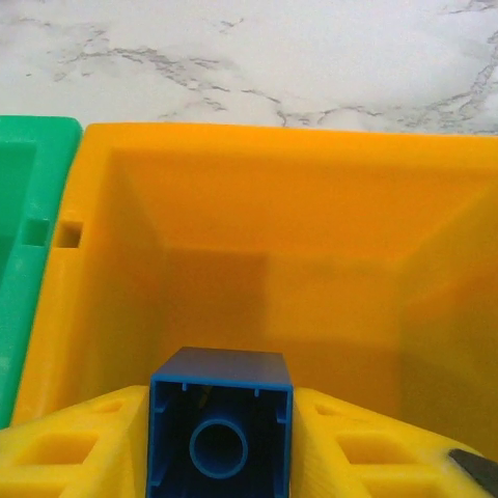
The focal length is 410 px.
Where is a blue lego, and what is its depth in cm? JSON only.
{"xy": [220, 402], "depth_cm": 9.6}
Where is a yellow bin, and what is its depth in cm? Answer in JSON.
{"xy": [381, 259], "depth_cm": 16.5}
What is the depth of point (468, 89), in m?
0.20
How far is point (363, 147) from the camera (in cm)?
10.7
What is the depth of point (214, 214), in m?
0.15
